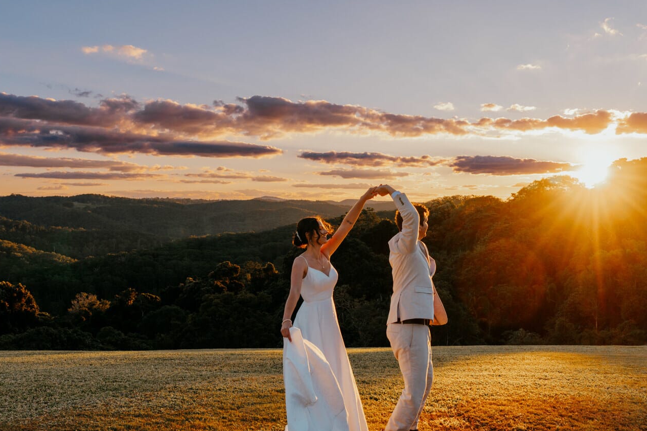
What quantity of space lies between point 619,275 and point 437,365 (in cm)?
3242

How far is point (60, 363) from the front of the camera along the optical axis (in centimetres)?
1522

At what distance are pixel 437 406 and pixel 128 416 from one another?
4.84 m

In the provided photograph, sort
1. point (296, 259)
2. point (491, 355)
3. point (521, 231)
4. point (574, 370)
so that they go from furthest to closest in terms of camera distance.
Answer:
point (521, 231), point (491, 355), point (574, 370), point (296, 259)

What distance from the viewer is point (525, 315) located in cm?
4366

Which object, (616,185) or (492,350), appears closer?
(492,350)

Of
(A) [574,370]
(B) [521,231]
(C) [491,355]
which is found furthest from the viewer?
(B) [521,231]

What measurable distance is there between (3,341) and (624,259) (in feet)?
152

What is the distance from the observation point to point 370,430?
23.9 feet

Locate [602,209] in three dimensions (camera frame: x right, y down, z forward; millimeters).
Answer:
(28463, -559, 53091)

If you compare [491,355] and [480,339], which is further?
[480,339]

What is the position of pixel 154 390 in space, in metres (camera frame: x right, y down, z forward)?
(-3.28, 3.42, 10.41)

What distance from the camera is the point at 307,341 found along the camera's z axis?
6.00 metres

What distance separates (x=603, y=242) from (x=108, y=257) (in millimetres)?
66022

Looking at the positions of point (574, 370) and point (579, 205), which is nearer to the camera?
point (574, 370)

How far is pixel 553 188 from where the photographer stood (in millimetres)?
61683

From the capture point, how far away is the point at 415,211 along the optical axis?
5.60 metres

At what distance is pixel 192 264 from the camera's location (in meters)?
74.7

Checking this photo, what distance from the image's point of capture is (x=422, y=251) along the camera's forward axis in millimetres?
6009

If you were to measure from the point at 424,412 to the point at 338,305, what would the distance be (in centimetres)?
3178

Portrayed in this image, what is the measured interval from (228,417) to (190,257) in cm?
7278

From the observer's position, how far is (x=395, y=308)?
582 cm

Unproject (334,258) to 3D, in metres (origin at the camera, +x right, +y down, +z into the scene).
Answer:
(1.02, 3.78, 45.83)
